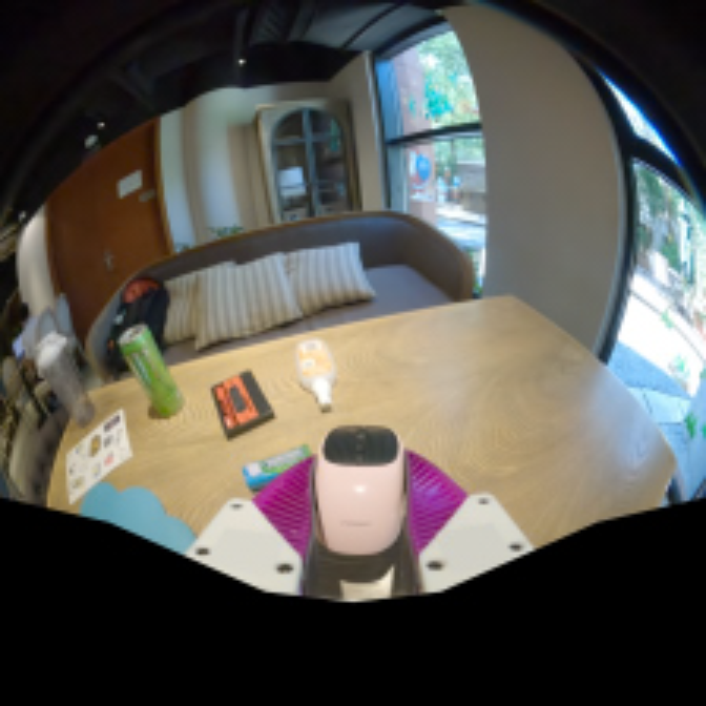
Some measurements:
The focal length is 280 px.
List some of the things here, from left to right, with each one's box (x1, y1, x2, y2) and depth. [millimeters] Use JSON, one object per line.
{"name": "gray sofa", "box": [85, 211, 473, 381], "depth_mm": 1364}
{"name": "black backpack", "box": [107, 277, 170, 375], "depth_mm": 1113}
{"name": "green can", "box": [120, 325, 183, 419], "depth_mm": 304}
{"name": "striped pillow", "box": [164, 271, 199, 347], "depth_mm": 1185}
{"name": "striped pillow", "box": [195, 252, 303, 350], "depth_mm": 1065}
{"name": "orange and black cassette", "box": [211, 372, 274, 438], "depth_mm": 376}
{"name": "blue and green packet", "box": [243, 444, 312, 492], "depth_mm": 269}
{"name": "glass door cabinet", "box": [255, 101, 359, 224], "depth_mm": 1860}
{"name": "striped pillow", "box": [287, 243, 375, 315], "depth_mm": 1143}
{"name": "clear plastic bottle", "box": [296, 340, 337, 413], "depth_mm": 416}

